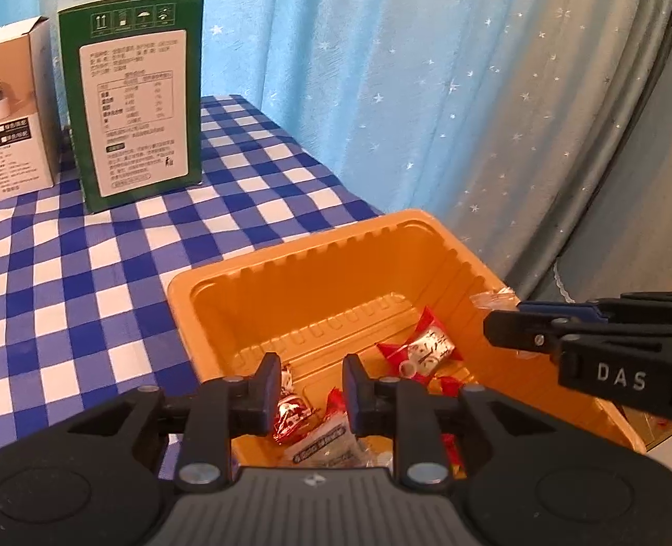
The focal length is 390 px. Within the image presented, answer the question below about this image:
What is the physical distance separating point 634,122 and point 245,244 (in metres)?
1.05

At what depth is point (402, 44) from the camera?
2.045 feet

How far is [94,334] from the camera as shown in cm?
23.9

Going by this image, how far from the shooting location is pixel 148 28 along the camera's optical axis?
24.2cm

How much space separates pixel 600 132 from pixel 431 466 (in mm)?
1122

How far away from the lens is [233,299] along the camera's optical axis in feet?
0.78

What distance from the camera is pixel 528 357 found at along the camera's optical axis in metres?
0.24

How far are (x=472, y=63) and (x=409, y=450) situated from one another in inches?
33.01

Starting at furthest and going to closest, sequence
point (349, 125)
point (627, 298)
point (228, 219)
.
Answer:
1. point (349, 125)
2. point (228, 219)
3. point (627, 298)

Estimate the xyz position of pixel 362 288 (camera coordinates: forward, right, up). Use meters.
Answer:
(0.303, 0.021, -0.012)

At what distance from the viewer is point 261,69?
58.9cm

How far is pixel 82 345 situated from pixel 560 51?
1.07 metres

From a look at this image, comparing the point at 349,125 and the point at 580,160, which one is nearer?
the point at 349,125

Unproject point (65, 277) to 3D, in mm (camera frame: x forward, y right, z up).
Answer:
(263, -219, -4)

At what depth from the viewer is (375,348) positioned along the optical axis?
11.28 inches

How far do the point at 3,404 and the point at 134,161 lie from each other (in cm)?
24.0

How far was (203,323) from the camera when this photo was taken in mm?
218

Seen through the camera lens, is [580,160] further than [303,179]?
Yes

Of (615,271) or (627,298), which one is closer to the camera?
(627,298)

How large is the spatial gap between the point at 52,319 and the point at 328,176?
1.040 feet

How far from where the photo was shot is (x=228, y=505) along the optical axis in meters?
0.05

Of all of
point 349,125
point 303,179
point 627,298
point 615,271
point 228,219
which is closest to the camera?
point 627,298

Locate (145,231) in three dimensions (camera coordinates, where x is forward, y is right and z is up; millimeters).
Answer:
(311, -165, 36)
